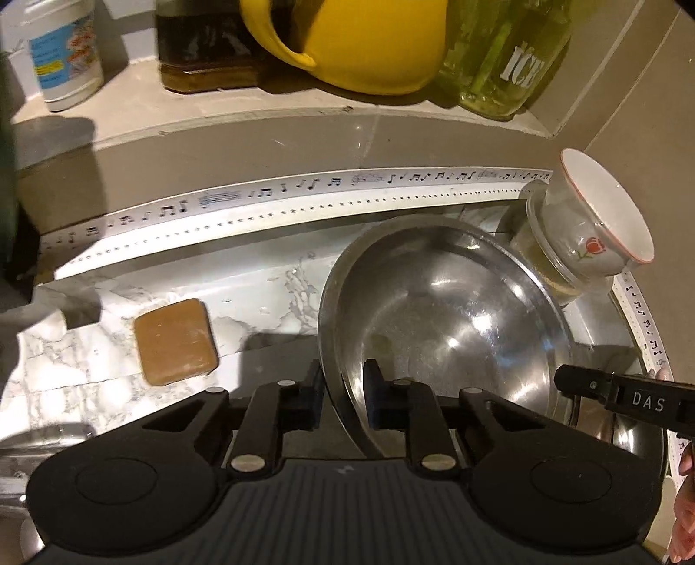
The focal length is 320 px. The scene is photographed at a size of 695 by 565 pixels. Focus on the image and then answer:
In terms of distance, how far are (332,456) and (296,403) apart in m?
0.101

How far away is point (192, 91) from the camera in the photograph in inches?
5.09

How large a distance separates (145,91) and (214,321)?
0.479ft

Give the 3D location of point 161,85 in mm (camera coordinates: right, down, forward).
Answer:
(-99, -111, 130)

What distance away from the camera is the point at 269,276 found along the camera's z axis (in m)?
0.221

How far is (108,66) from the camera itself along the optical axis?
0.124 m

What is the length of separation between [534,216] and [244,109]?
0.716 ft

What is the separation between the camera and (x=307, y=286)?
0.225 metres

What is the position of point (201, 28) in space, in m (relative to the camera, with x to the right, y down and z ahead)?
(-0.065, -0.118, 0.101)

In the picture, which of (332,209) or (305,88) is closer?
(305,88)

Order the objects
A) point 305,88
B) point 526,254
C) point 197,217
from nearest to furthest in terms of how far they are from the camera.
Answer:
point 305,88, point 197,217, point 526,254

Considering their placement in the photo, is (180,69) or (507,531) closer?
(507,531)

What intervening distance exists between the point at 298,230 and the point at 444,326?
10.7cm

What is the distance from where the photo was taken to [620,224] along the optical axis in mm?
208

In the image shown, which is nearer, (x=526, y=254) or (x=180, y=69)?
(x=180, y=69)

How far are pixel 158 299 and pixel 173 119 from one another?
0.378ft

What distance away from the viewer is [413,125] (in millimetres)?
173

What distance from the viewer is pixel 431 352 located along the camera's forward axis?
18.1 cm

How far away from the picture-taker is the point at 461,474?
0.186 feet

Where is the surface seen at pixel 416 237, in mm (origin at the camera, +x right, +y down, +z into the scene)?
(43, -32, 192)

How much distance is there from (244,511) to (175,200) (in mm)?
156

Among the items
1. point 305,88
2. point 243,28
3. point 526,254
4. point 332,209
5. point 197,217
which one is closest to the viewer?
point 243,28

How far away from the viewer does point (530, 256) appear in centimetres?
24.1
